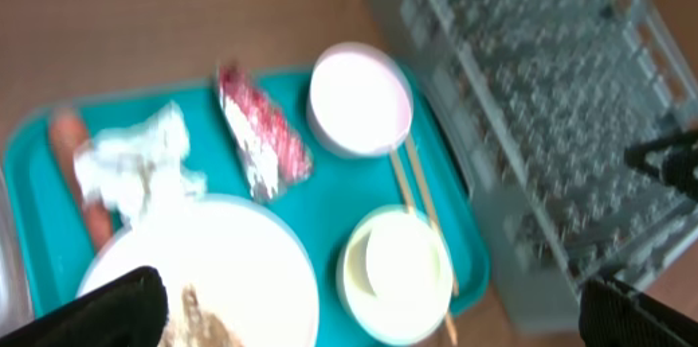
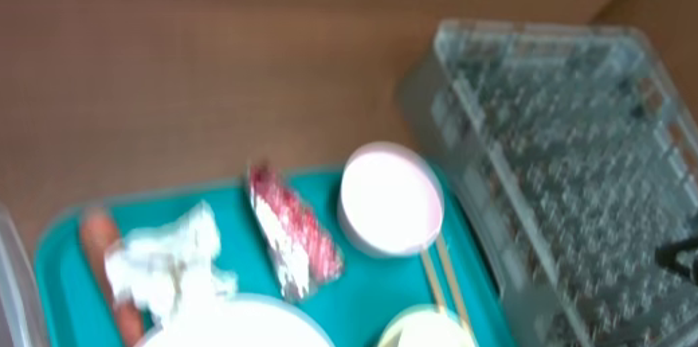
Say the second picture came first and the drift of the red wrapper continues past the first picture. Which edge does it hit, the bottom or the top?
The top.

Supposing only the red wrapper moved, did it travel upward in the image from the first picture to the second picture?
No.

